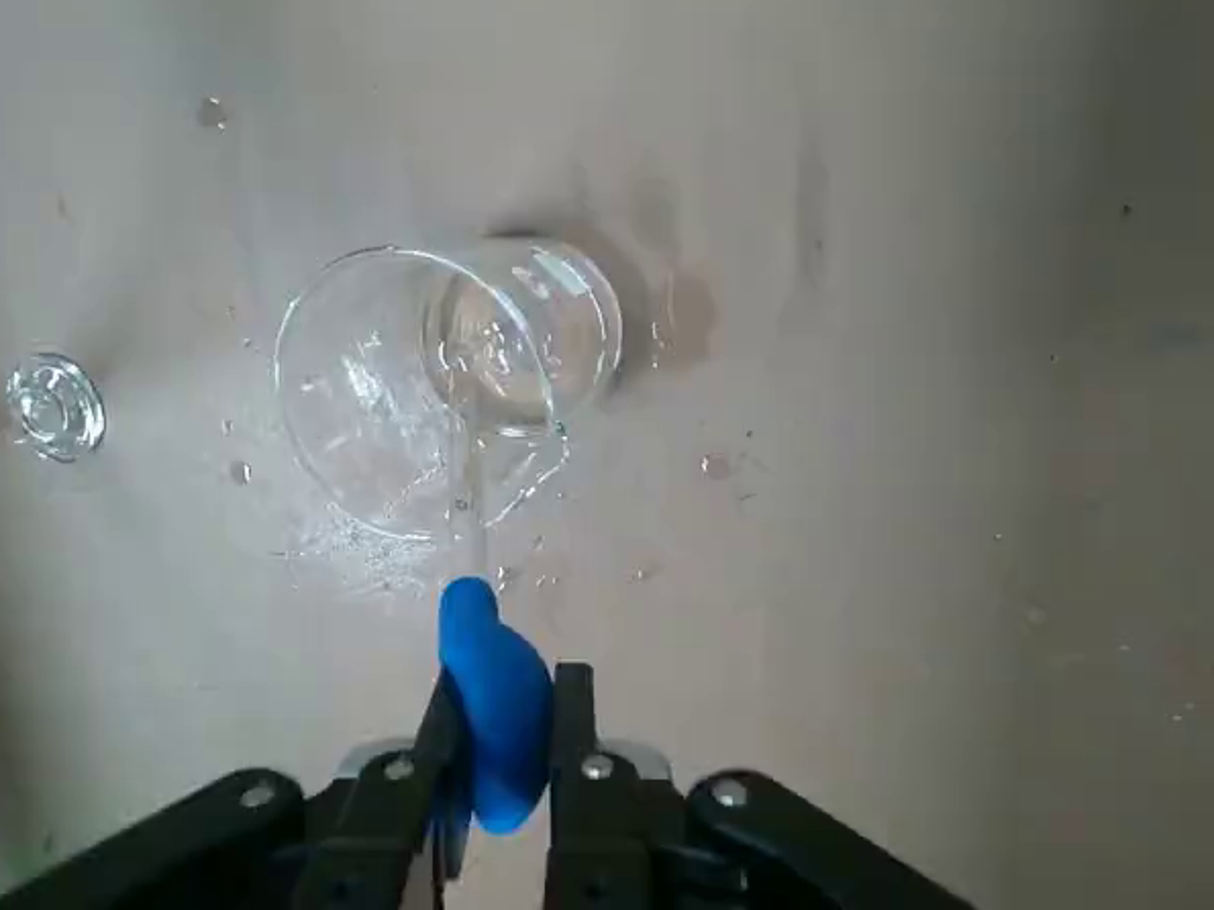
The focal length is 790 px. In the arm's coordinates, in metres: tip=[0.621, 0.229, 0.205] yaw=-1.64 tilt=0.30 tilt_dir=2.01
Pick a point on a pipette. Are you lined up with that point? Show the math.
Pipette: at (496, 715)
Going straight down, the gripper lands at: (664, 433)
Error right in the picture ~ 0.003 m
Error up in the picture ~ 0.012 m (measured in the arm's xy plane; from this camera angle, the point appears below the landing spot)
Picture right, in the arm's axes = (cos(yaw), sin(yaw)) = (cos(-1.64), sin(-1.64)) = (-0.069, -0.998)
Picture up, in the arm's axes = (-sin(yaw), cos(yaw)) = (0.998, -0.069)
Move = error right * picture right + error up * picture up = 0.003 * (-0.069, -0.998) + 0.012 * (0.998, -0.069) = (0.012, -0.004) m
Target = tip + move = (0.621, 0.229) + (0.012, -0.004) = (0.633, 0.225) m
Length of the move = sqrt(0.012**2 + (-0.004)**2) = 0.013 m
Lined up (within 0.02 m)? 0.013 < 0.02, so yes
